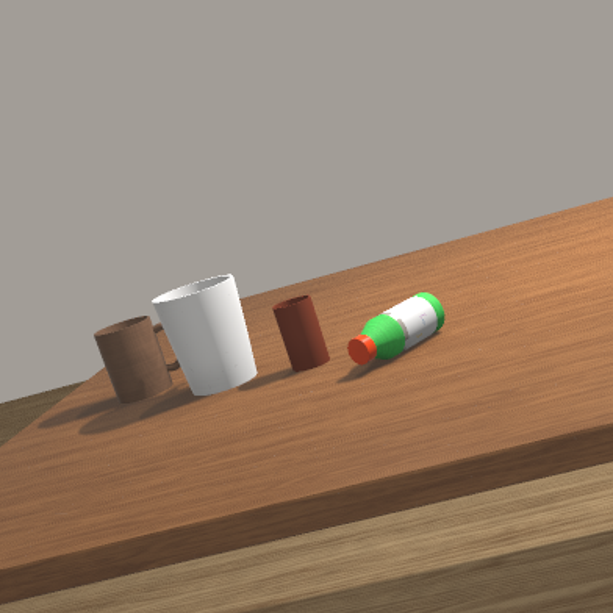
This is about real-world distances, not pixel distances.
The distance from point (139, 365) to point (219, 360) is 0.144 m.
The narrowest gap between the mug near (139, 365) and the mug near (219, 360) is 0.048 m.
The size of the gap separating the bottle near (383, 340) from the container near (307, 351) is 0.076 m.
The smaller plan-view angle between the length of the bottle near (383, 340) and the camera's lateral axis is 46°.
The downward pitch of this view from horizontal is 10°.
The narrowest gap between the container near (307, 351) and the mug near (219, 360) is 0.047 m.
